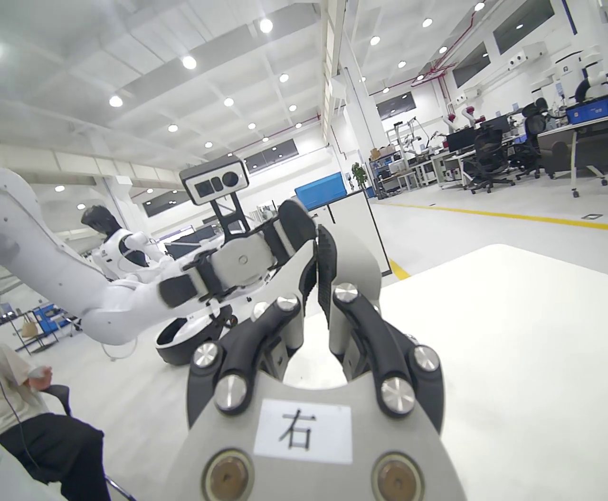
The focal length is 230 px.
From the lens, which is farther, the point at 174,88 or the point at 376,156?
the point at 376,156

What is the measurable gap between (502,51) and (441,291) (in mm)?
8020

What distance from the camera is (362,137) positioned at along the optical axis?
6032 mm

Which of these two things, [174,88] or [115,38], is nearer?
[115,38]

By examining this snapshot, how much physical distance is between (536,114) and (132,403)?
224.26 inches

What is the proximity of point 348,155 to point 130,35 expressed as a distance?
5.534m

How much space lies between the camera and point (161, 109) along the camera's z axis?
471.0 centimetres

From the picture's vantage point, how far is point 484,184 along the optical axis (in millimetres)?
3764

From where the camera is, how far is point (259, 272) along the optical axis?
24.2 cm

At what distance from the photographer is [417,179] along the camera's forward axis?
604.6 cm

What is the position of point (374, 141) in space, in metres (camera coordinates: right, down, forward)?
(1.948, -2.561, 5.970)

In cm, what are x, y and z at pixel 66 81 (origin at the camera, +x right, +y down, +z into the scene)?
(-367.7, -245.1, 314.5)

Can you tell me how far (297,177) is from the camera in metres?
6.959

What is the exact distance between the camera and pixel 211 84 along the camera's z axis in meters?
4.560

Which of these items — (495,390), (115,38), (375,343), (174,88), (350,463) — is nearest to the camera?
(350,463)

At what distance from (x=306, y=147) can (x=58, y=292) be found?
7.307 meters

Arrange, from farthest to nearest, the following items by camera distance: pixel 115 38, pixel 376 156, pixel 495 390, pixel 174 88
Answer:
pixel 376 156, pixel 174 88, pixel 115 38, pixel 495 390

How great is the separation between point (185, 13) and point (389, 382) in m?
4.636

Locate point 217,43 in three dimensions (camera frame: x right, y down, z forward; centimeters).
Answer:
(-145.2, -340.0, 377.5)

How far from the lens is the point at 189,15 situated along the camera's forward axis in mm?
3006

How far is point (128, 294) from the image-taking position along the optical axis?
380 millimetres

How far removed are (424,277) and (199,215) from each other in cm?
711.7

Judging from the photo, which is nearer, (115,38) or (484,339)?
(484,339)
